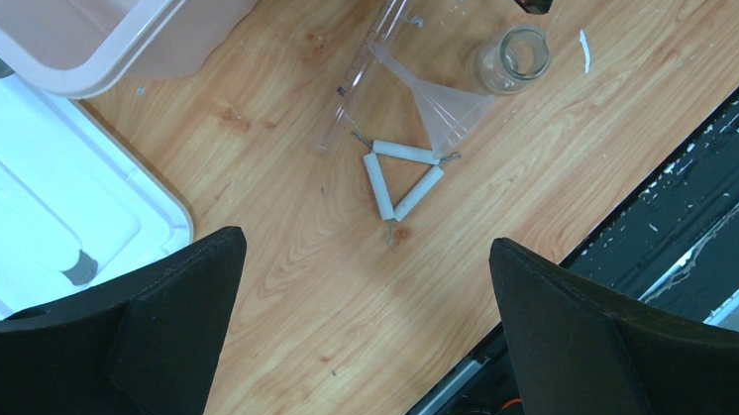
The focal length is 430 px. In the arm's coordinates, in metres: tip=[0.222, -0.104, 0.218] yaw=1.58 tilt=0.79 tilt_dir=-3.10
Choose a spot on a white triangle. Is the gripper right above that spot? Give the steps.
White triangle: pixel (400, 177)
Going straight down, the gripper lands at: (377, 189)
Gap right in the picture ≈ 0.018 m
Gap up in the picture ≈ 0.009 m
Picture right, in the arm's axes = (cos(yaw), sin(yaw)) = (cos(1.58), sin(1.58)) = (-0.009, 1.000)
Picture up, in the arm's axes = (-sin(yaw), cos(yaw)) = (-1.000, -0.009)
Move = gap right × picture right + gap up × picture up = 0.018 × (-0.009, 1.000) + 0.009 × (-1.000, -0.009) = (-0.009, 0.018) m
Target = tip + move = (0.222, -0.104) + (-0.009, 0.018) = (0.213, -0.086) m
Length of the move = √((-0.009)² + 0.018²) = 0.02012 m
Lined up (within 0.02 m)? 0.02012 ≥ 0.02, so no
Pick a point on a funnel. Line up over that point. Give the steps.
Funnel: pixel (445, 108)
Going straight down, the gripper lands at: (377, 189)
Gap right in the picture ≈ 0.051 m
Gap up in the picture ≈ 0.064 m
Picture right, in the arm's axes = (cos(yaw), sin(yaw)) = (cos(1.58), sin(1.58)) = (-0.009, 1.000)
Picture up, in the arm's axes = (-sin(yaw), cos(yaw)) = (-1.000, -0.009)
Move = gap right × picture right + gap up × picture up = 0.051 × (-0.009, 1.000) + 0.064 × (-1.000, -0.009) = (-0.064, 0.050) m
Target = tip + move = (0.222, -0.104) + (-0.064, 0.050) = (0.158, -0.054) m
Length of the move = √((-0.064)² + 0.050²) = 0.081 m
Lined up to begin with (within 0.02 m)? 0.081 ≥ 0.02, so no
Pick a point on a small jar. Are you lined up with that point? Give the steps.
Small jar: pixel (514, 55)
Going straight down, the gripper lands at: (377, 189)
Gap right in the picture ≈ 0.085 m
Gap up in the picture ≈ 0.091 m
Picture right, in the arm's axes = (cos(yaw), sin(yaw)) = (cos(1.58), sin(1.58)) = (-0.009, 1.000)
Picture up, in the arm's axes = (-sin(yaw), cos(yaw)) = (-1.000, -0.009)
Move = gap right × picture right + gap up × picture up = 0.085 × (-0.009, 1.000) + 0.091 × (-1.000, -0.009) = (-0.092, 0.084) m
Target = tip + move = (0.222, -0.104) + (-0.092, 0.084) = (0.130, -0.020) m
Length of the move = √((-0.092)² + 0.084²) = 0.125 m
Lined up (within 0.02 m)? 0.125 ≥ 0.02, so no
